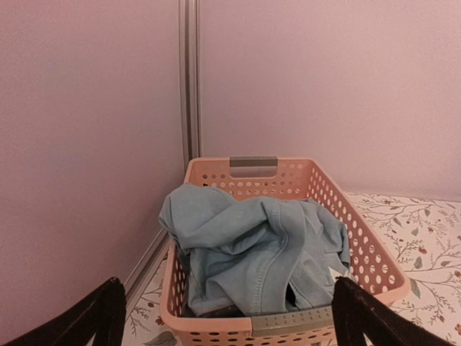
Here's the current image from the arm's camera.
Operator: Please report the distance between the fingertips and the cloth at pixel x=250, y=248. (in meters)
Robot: The gap is 0.102m.
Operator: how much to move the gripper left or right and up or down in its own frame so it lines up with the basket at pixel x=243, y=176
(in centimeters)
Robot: Move the gripper 2.4cm right and 9.9cm down.
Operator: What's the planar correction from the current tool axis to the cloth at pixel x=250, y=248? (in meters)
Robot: It's 0.017m right and 0.054m down.
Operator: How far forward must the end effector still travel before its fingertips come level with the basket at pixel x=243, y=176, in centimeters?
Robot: Approximately 30.1cm.
